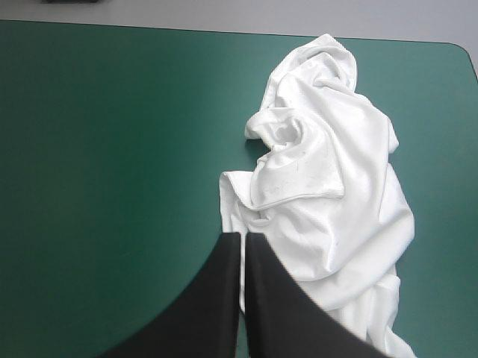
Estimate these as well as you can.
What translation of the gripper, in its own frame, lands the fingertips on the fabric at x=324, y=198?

9.8 centimeters right, 11.8 centimeters down and 28.4 centimeters forward

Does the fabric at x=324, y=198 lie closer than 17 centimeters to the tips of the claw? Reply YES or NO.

NO

